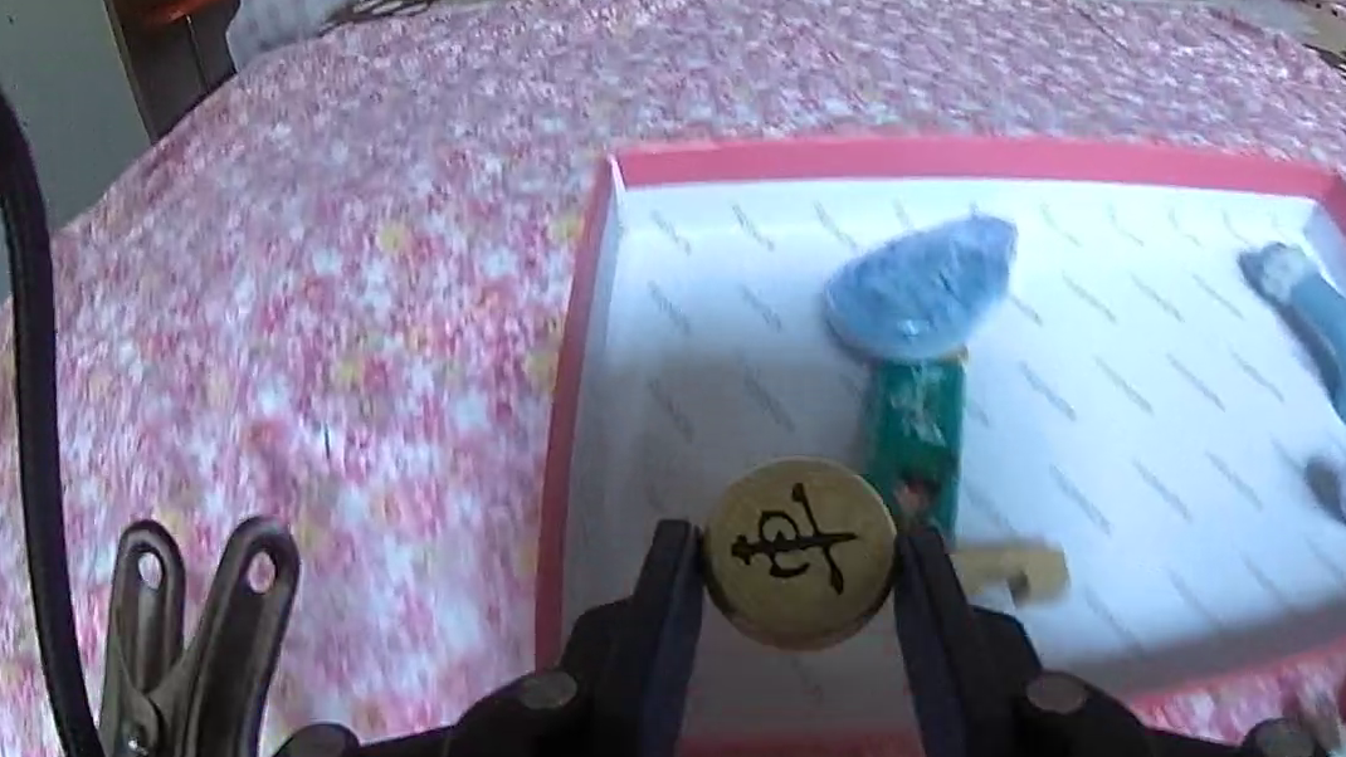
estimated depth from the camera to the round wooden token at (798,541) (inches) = 4.7
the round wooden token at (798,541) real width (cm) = 2.9
